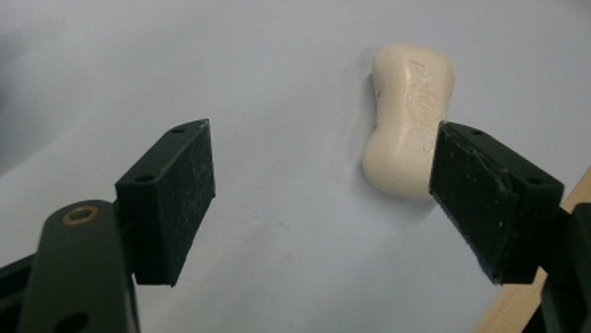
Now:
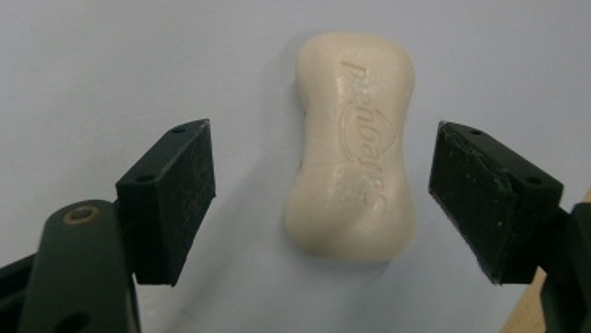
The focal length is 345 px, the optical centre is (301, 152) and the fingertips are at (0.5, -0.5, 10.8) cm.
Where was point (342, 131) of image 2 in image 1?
[409, 102]
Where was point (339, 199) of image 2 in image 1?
[407, 144]
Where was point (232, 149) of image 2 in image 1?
[321, 117]
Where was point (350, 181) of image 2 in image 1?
[415, 134]
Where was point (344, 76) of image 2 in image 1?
[411, 69]
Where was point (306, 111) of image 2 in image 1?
[380, 92]
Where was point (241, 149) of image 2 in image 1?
[328, 118]
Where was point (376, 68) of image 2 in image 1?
[431, 66]
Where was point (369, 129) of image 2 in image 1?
[427, 103]
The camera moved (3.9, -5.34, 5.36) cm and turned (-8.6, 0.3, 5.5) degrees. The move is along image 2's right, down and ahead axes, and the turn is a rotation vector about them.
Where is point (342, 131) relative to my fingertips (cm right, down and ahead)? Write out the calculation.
In image 1: (409, 102)
Lens distortion: small
Corrected for the turn = (409, 102) rotated by (8.6, -0.3, -5.5) degrees = (403, 37)
Shift in y = 37 − 131 = -94 px
Pixels from centre = 37 − 152 = -115 px
Depth = (focal length × move down − pixels from centre × move ahead) ÷ shift = (345 × (-5.34) − (-115) × 5.36) ÷ (-94) = (-1842.3 − (-616.4)) ÷ (-94) = -1225.9 ÷ (-94) = 13.0 cm
Right of the camera = (x − centre x) × depth ÷ focal length = (342 − 301) × 13.0 ÷ 345 = 1.5 cm
Down from the camera = (y − centre y) × depth ÷ focal length = (131 − 152) × 13.0 ÷ 345 = -0.8 cm
Offset = (right, down, depth) − fingertips = (1.5, -0.8, 13.0) − (0.5, -0.5, 10.8) = (1.0, -0.3, 2.2) cm
Between the fingers? no
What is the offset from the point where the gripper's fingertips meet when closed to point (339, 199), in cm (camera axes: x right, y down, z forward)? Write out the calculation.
In image 1: (407, 144)
Lens distortion: small
Corrected for the turn = (407, 144) rotated by (8.6, -0.3, -5.5) degrees = (403, 81)
Shift in y = 81 − 199 = -118 px
Pixels from centre = 81 − 152 = -71 px
Depth = (focal length × move down − pixels from centre × move ahead) ÷ shift = (345 × (-5.34) − (-71) × 5.36) ÷ (-118) = (-1842.3 − (-380.56)) ÷ (-118) = -1461.74 ÷ (-118) = 12.4 cm
Right of the camera = (x − centre x) × depth ÷ focal length = (339 − 301) × 12.4 ÷ 345 = 1.4 cm
Down from the camera = (y − centre y) × depth ÷ focal length = (199 − 152) × 12.4 ÷ 345 = 1.7 cm
Offset = (right, down, depth) − fingertips = (1.4, 1.7, 12.4) − (0.5, -0.5, 10.8) = (0.9, 2.2, 1.6) cm
Between the fingers? no
